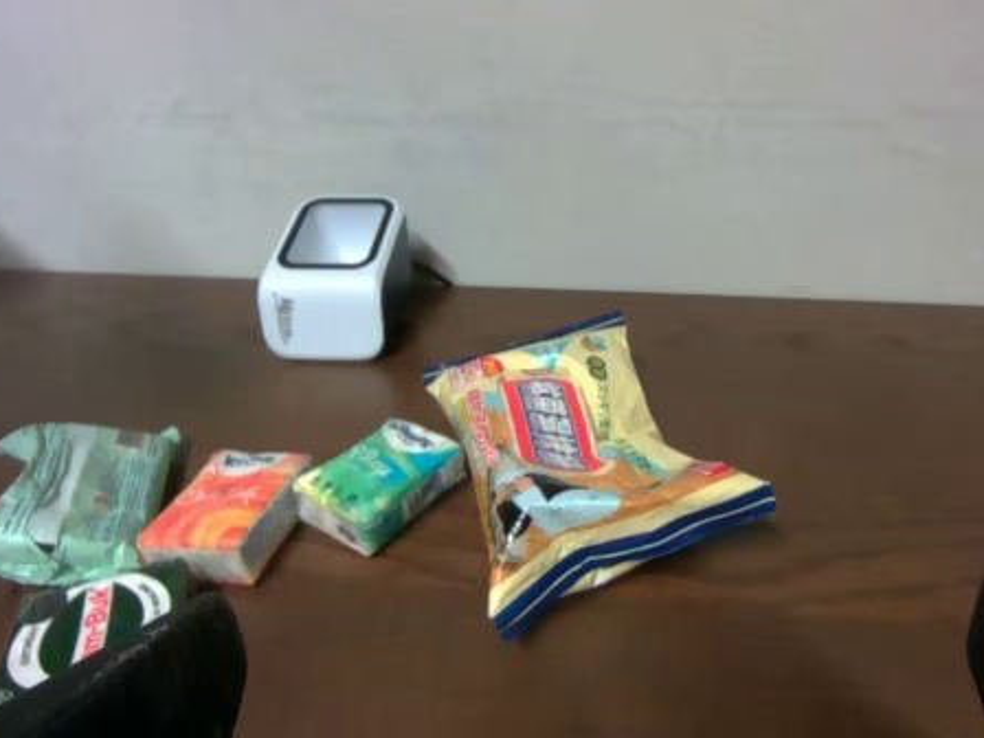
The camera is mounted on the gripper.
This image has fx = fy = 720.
Input: Printed on a clear overhead transparency and flipped over, which side of the teal packet @ <56, 539> would the small green packet @ <376, 484> show up on, left or right?
Output: left
Input: To carry the small green packet @ <376, 484> over to the teal packet @ <56, 539>, should the arm head toward the right side of the frame?
Output: no
